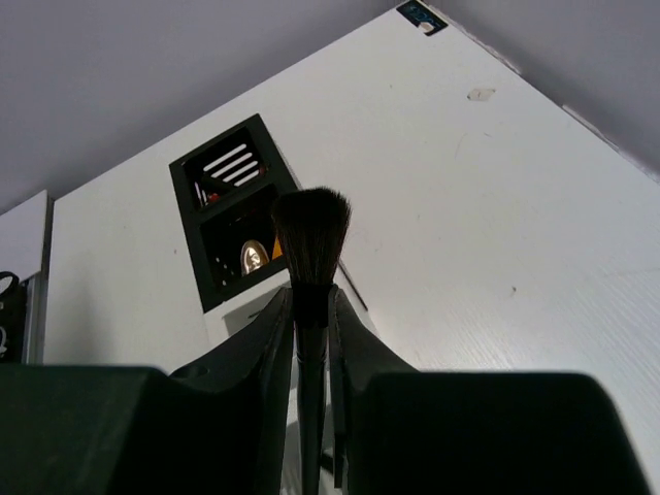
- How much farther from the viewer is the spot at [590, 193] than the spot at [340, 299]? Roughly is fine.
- 257 mm
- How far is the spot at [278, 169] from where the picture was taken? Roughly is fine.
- 356 mm
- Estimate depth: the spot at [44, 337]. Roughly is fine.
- 534 mm
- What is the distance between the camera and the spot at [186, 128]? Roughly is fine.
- 673 mm
